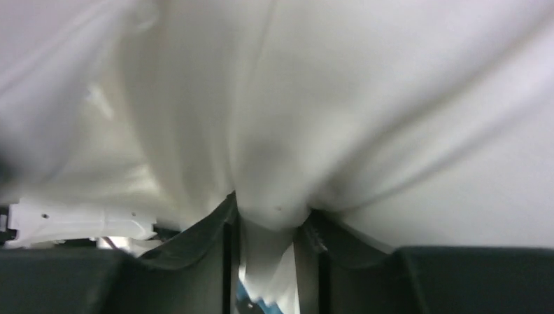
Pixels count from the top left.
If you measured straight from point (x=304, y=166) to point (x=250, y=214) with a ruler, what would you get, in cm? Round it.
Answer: 3 cm
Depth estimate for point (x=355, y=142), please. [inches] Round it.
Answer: 4 in
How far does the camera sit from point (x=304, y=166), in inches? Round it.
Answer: 4 in
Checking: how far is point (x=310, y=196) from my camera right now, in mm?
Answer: 114 mm
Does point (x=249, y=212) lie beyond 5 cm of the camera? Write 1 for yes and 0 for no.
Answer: 1
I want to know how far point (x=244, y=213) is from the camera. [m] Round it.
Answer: 0.13 m
